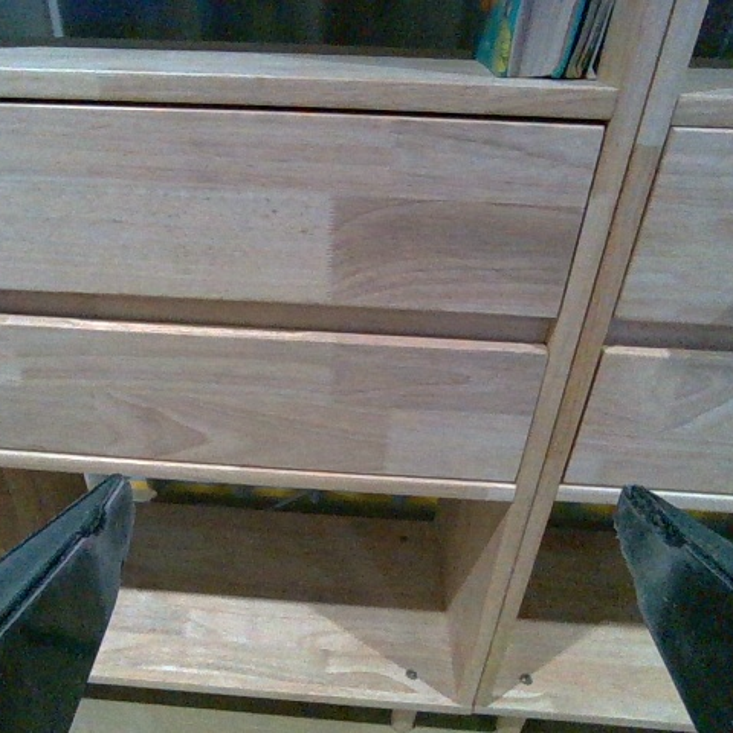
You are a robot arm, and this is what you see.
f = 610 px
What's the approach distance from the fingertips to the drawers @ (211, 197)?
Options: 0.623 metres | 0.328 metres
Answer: 0.328 metres
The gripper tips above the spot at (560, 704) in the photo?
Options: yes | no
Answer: yes
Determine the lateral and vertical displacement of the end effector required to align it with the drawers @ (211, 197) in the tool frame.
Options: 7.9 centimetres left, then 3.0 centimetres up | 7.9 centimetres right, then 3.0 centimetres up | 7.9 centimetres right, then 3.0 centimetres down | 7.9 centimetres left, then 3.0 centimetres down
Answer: 7.9 centimetres left, then 3.0 centimetres down
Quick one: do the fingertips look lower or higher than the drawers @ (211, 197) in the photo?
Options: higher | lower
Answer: lower
